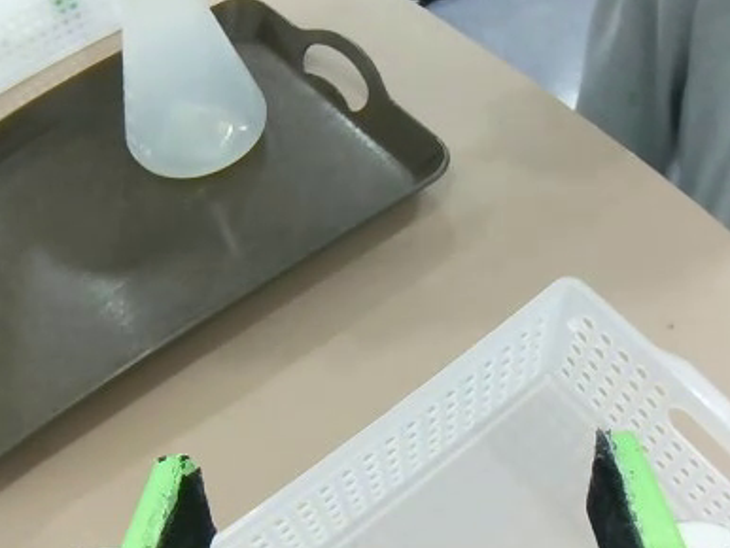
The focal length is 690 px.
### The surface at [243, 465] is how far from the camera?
Its depth is about 14.0 inches.

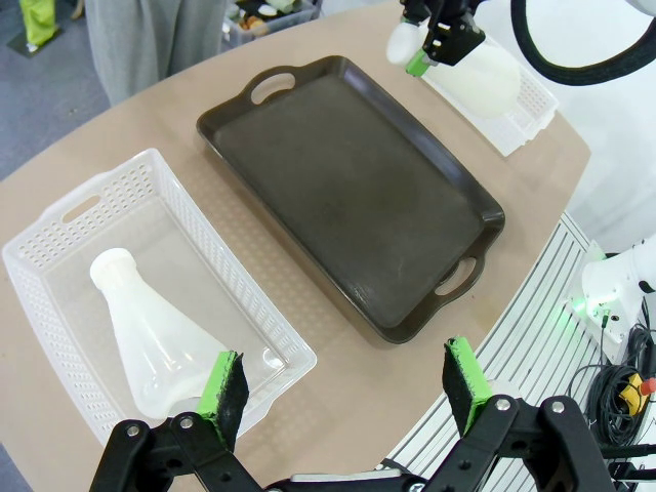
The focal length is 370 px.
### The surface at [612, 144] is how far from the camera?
Its depth is about 44.1 inches.

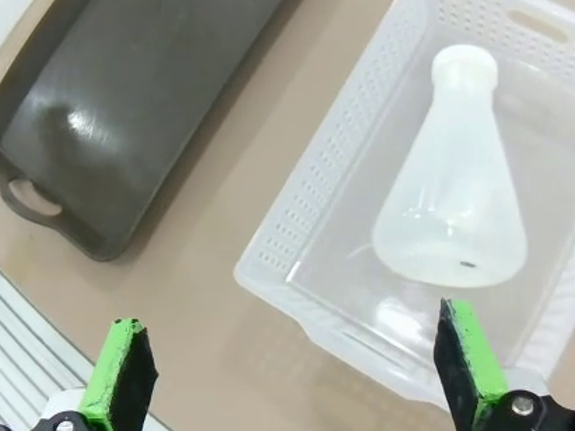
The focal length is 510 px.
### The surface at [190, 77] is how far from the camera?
Its depth is about 18.6 inches.

